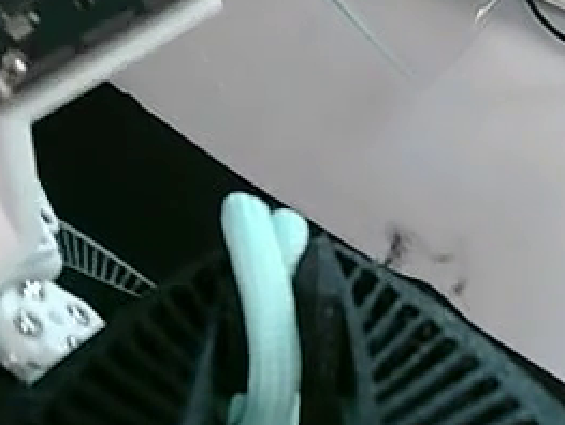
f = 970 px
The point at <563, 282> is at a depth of 55.0 centimetres.
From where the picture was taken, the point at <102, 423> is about 10.1 centimetres away.
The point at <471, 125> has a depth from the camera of 54.6 centimetres.
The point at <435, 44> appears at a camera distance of 53.9 centimetres.
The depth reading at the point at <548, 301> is 56.3 centimetres.
